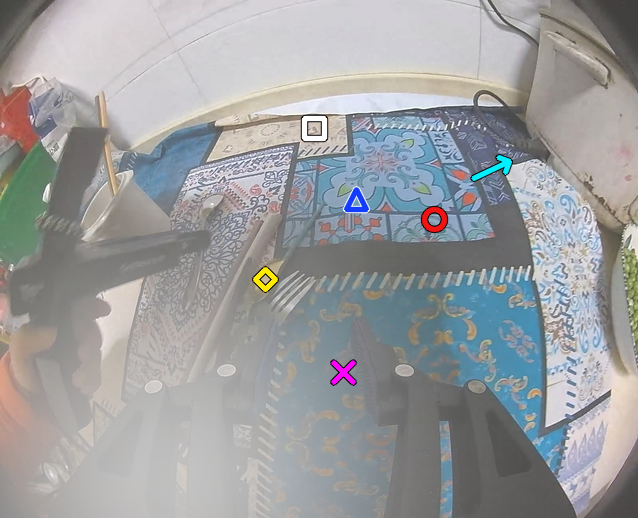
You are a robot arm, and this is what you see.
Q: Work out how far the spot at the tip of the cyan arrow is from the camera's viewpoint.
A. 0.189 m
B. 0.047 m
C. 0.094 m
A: A
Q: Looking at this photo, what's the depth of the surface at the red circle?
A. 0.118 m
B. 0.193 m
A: B
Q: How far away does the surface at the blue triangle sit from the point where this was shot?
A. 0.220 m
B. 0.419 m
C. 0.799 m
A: A
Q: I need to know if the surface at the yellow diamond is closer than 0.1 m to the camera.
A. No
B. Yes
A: A
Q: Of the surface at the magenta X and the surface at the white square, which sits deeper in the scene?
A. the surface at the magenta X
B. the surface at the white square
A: B
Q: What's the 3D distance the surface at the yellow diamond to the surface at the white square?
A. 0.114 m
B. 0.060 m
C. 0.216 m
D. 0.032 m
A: C
